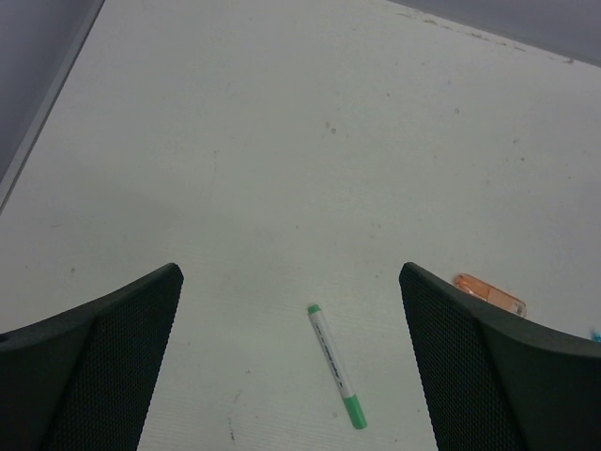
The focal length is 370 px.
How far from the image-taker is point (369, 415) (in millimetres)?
353

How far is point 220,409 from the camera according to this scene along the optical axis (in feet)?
1.086

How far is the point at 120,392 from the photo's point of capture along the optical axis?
103 millimetres

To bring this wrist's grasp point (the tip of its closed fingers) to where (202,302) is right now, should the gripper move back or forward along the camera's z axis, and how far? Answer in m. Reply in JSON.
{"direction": "forward", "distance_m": 0.208}

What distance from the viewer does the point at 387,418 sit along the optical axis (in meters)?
0.355

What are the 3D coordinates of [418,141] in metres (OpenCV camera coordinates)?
(0.142, -0.110, 0.462)

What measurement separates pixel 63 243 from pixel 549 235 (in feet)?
1.806

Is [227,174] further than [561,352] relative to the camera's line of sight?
Yes

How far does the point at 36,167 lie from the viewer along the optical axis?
1.199ft

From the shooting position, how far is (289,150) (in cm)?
42.4

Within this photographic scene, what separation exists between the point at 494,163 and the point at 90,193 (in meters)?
0.478

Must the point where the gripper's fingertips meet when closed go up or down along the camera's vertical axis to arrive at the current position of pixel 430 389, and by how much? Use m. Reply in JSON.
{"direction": "down", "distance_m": 0.027}

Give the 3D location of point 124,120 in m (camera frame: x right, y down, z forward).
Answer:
(-0.199, -0.118, 0.398)

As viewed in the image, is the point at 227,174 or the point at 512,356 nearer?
the point at 512,356

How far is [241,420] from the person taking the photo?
1.088ft

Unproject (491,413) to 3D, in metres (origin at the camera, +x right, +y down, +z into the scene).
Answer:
(0.041, 0.041, 0.079)

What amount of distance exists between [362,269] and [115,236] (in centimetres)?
25.4

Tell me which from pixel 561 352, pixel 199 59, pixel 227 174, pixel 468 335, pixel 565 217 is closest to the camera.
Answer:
pixel 561 352

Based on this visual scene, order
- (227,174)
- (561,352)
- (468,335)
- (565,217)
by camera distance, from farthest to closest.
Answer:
(565,217)
(227,174)
(468,335)
(561,352)

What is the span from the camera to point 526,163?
1.585 ft

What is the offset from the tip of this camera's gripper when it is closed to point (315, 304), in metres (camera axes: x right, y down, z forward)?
(0.018, 0.053, 0.224)

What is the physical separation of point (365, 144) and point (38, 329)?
0.405 meters

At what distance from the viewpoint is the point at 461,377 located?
0.094m

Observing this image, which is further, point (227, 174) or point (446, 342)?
point (227, 174)

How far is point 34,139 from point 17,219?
9.1 centimetres

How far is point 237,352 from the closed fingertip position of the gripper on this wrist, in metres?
0.229

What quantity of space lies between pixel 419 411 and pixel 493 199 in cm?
26.7
